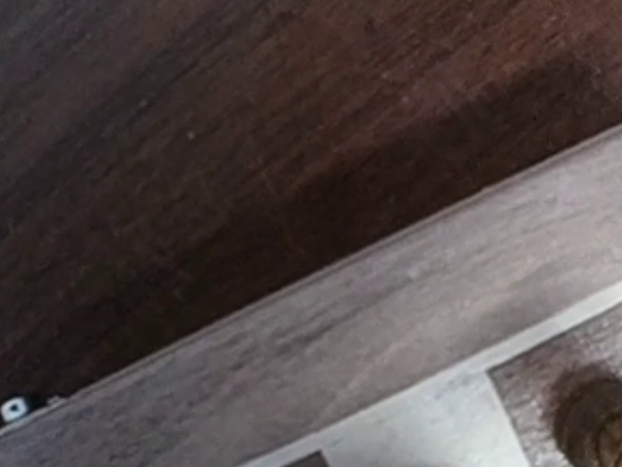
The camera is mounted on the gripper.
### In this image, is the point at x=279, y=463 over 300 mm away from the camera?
No.

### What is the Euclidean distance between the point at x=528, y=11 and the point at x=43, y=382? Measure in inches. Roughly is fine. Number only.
5

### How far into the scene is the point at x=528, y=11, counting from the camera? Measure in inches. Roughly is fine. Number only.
5

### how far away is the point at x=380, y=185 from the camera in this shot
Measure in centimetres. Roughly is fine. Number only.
14

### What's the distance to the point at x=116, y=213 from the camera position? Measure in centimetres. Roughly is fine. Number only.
14

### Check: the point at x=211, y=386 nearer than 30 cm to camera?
Yes.

